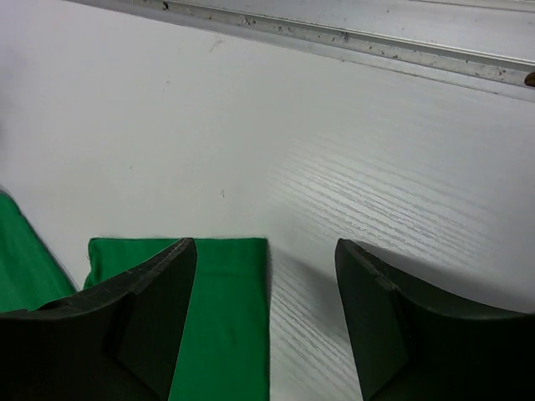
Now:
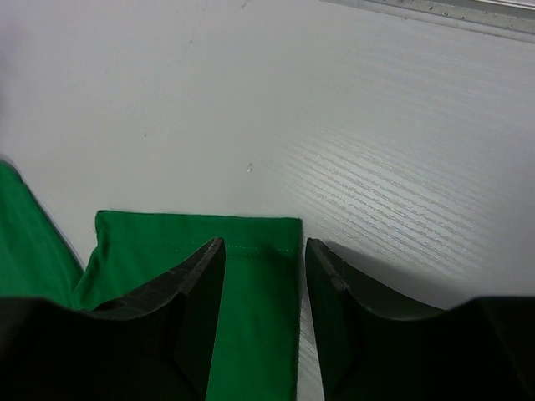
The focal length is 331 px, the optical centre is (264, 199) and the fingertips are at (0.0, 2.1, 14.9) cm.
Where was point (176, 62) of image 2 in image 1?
[155, 100]
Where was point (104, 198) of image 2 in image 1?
[96, 226]
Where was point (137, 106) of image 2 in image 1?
[122, 141]
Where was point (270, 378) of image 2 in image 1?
[247, 385]
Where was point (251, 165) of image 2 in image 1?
[223, 192]
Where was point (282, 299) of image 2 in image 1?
[254, 312]
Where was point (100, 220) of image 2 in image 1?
[93, 247]
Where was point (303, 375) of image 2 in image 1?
[275, 380]
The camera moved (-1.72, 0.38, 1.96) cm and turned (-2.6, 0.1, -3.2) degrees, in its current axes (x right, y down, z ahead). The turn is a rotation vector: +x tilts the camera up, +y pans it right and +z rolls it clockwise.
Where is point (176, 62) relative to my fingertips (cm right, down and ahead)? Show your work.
Match in image 1: (155, 100)
Lens distortion: small
Corrected for the turn = (155, 100) rotated by (2.6, -0.1, 3.2) degrees = (159, 77)
Disparity in x = 159 - 176 = -17 px
Pixels from centre = 159 - 264 = -105 px
Depth = (focal length × move right - pixels from centre × move ahead) / disparity = (331 × (-1.72) - (-105) × 1.96) / (-17) = (-569.32 - (-205.8)) / (-17) = -363.52 / (-17) = 21.4 cm
Right of the camera = (x - centre x) × depth / focal length = (176 - 264) × 21.4 / 331 = -5.7 cm
Down from the camera = (y - centre y) × depth / focal length = (62 - 199) × 21.4 / 331 = -8.9 cm
From the fingertips = (right, down, depth) - fingertips = (-5.7, -8.9, 21.4) - (0.0, 2.1, 14.9) = (-5.7, -11.0, 6.5) cm
Between the fingers? no
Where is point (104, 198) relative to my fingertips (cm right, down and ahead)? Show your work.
Match in image 1: (96, 226)
Lens distortion: small
Corrected for the turn = (96, 226) rotated by (2.6, -0.1, 3.2) degrees = (95, 202)
Disparity in x = 95 - 104 = -9 px, too small to triangulate
Depth ≈ 25.4 cm
Right of the camera = (x - centre x) × depth / focal length = (104 - 264) × 25.4 / 331 = -12.3 cm
Down from the camera = (y - centre y) × depth / focal length = (198 - 199) × 25.4 / 331 = -0.1 cm
From the fingertips = (right, down, depth) - fingertips = (-12.3, -0.1, 25.4) - (0.0, 2.1, 14.9) = (-12.3, -2.2, 10.5) cm
Between the fingers? no
